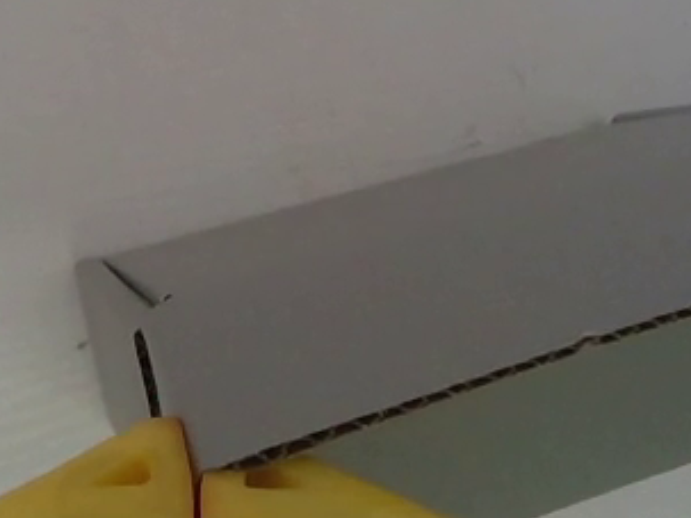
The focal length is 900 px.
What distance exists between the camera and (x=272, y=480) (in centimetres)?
8.5

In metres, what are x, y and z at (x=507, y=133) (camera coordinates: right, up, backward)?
(0.042, 0.033, -0.241)

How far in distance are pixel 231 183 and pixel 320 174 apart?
0.023 metres

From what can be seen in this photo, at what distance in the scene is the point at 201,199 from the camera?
215mm

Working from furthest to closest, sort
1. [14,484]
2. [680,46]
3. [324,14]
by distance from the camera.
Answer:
1. [680,46]
2. [324,14]
3. [14,484]

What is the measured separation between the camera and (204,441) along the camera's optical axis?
0.087 metres

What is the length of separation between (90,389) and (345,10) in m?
0.113

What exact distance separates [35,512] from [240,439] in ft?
0.069

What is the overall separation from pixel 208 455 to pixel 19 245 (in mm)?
134

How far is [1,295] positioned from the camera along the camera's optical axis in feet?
0.656

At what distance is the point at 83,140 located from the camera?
0.206 m

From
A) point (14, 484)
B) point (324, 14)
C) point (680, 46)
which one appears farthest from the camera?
point (680, 46)

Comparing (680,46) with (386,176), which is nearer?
(386,176)

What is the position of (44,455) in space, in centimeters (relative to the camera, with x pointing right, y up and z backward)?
(-6.9, -4.5, -20.4)

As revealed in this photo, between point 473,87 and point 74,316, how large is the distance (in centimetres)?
11.7

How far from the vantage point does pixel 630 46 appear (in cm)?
25.3

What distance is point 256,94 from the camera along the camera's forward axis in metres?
0.220

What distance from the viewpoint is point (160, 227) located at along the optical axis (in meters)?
0.212

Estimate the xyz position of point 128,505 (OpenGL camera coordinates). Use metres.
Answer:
(-0.018, -0.020, -0.075)

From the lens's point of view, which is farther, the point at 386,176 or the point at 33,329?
the point at 386,176

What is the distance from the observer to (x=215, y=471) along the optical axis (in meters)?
0.082

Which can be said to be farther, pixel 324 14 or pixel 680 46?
pixel 680 46
